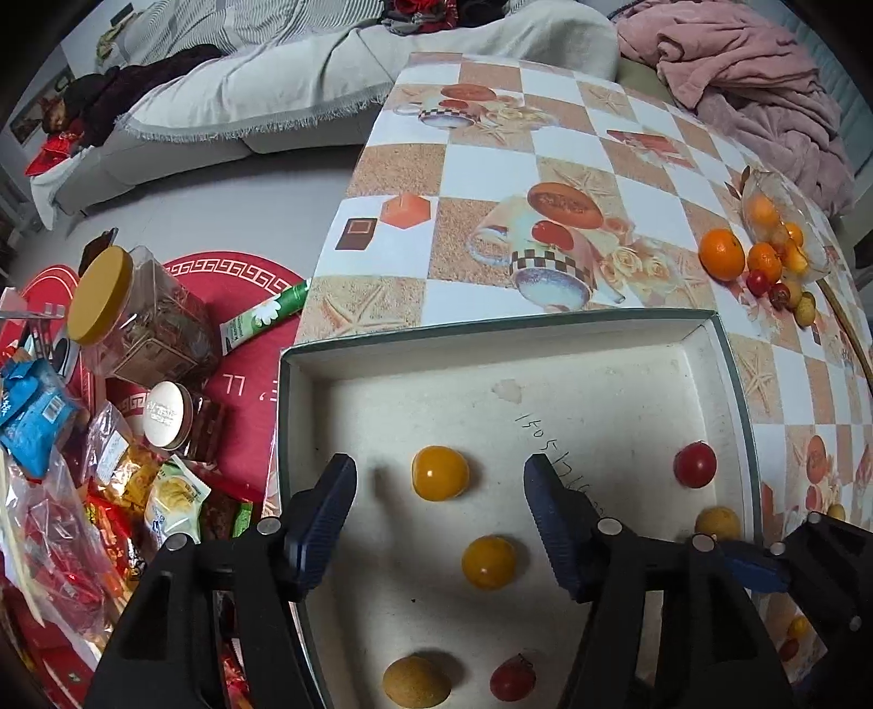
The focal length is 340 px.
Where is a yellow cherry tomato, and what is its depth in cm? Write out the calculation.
Location: (441, 471)
Endpoints: (412, 473), (468, 473)
Apparent span = 468 - 412 = 56 px
Actual span ≈ 2.1 cm
Depth = focal length · actual span / apparent span = 340 · 2.1 / 56 = 12.8 cm
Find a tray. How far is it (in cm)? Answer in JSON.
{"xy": [614, 390], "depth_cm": 15.0}
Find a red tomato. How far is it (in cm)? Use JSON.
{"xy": [695, 461], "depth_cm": 12.1}
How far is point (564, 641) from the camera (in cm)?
11.0
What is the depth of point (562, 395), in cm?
14.8
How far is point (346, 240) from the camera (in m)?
0.180
